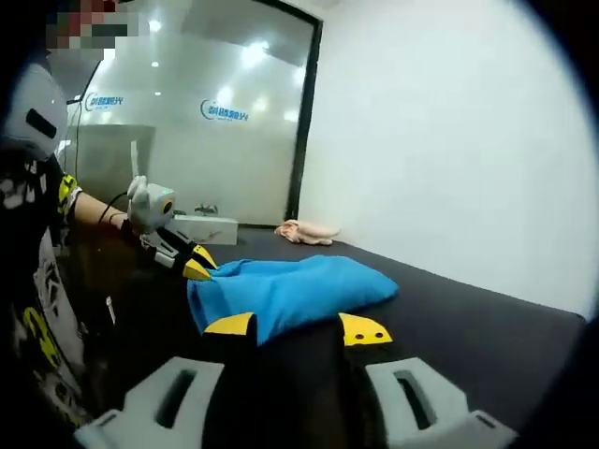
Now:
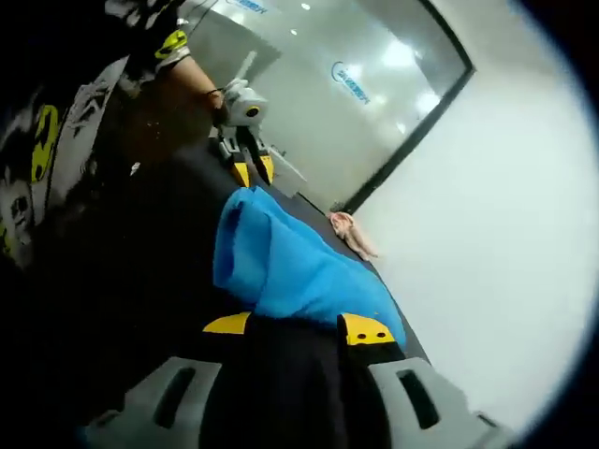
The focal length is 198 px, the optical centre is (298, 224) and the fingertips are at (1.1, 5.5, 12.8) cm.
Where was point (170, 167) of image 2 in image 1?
[134, 286]
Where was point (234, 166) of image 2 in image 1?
[186, 267]
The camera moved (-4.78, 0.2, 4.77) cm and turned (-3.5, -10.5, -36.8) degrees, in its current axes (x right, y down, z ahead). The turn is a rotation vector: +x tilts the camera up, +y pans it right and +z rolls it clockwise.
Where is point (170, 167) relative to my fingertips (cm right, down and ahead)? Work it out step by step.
In image 1: (134, 286)
Lens distortion: too large to triangulate
Depth: about 19.2 cm
Right of the camera: about -15.2 cm
Down from the camera: about -6.7 cm
From the fingertips = (right, down, depth) - fingertips = (-15.2, -6.7, 19.2) - (1.1, 5.5, 12.8) = (-16.3, -12.2, 6.4) cm
Between the fingers? no
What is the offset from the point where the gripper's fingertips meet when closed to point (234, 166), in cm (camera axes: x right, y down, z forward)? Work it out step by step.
In image 1: (186, 267)
Lens distortion: too large to triangulate
Depth: about 30.2 cm
Right of the camera: about -10.5 cm
Down from the camera: about -9.4 cm
From the fingertips = (right, down, depth) - fingertips = (-10.5, -9.4, 30.2) - (1.1, 5.5, 12.8) = (-11.6, -14.9, 17.4) cm
Between the fingers? no
